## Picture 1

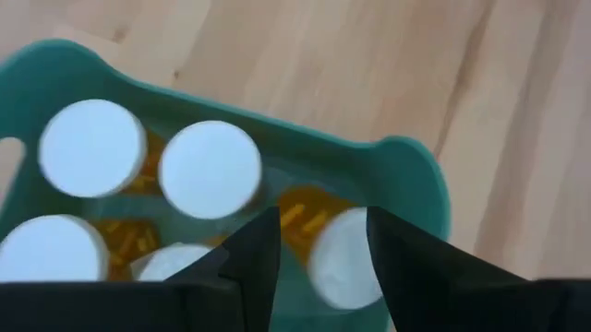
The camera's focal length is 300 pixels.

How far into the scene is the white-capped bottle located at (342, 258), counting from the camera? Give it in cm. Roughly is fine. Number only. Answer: 13
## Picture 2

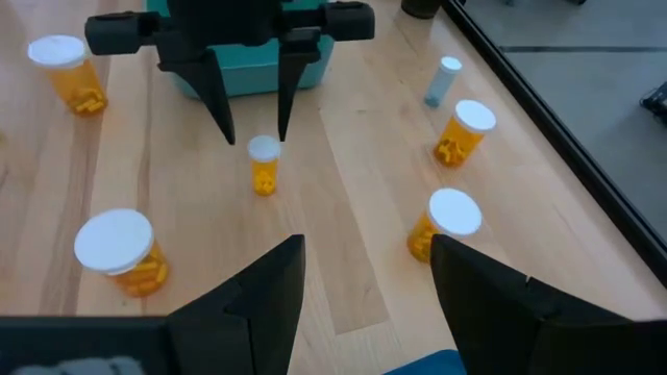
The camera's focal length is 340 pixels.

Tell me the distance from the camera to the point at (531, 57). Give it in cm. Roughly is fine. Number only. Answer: 221
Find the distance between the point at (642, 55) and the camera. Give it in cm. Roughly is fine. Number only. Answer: 247
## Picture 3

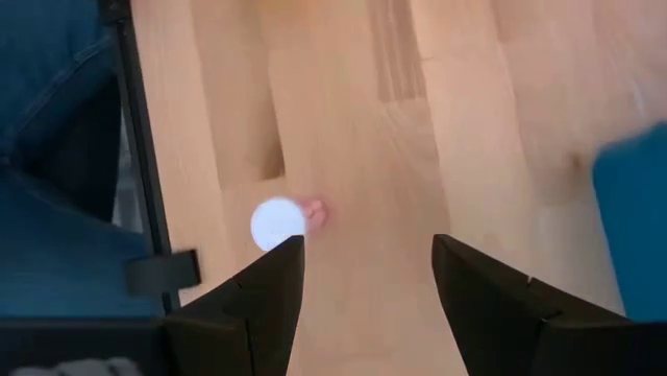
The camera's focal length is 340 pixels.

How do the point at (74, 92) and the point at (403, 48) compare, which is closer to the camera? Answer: point at (403, 48)
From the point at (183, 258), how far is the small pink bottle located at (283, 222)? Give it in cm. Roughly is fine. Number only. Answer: 11
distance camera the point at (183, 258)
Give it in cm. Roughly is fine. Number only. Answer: 22
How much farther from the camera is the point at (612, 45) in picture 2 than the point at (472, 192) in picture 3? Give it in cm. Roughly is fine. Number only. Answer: 230
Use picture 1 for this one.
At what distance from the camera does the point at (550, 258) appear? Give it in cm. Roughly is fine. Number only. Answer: 20
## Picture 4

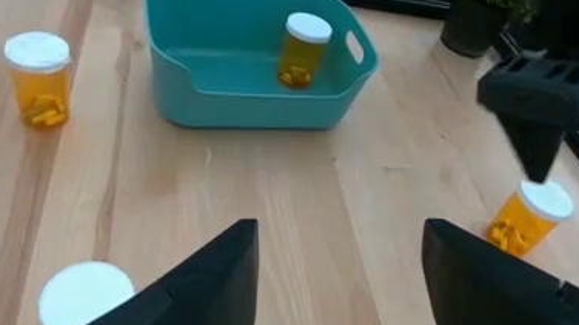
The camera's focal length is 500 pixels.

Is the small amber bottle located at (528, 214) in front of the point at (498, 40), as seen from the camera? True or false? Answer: true
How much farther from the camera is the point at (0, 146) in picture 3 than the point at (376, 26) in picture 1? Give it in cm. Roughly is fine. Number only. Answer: 31
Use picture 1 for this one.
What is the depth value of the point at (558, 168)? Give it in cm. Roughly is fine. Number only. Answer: 21
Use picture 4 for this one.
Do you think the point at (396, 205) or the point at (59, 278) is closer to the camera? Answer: point at (59, 278)
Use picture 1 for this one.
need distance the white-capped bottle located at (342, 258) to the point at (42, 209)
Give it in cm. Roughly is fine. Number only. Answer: 16
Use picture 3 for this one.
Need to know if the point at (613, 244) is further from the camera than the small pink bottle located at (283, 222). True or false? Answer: true
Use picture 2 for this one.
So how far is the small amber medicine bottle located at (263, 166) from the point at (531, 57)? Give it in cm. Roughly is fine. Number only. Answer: 249
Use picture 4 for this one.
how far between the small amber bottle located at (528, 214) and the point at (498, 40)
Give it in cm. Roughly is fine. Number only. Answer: 38
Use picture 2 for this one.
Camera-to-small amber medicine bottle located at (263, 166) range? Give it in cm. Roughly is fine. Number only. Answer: 29
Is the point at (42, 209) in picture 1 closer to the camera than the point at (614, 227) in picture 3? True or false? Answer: true
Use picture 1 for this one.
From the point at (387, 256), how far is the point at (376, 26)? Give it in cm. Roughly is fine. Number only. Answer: 19
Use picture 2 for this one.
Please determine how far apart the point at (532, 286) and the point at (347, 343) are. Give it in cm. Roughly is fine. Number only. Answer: 22
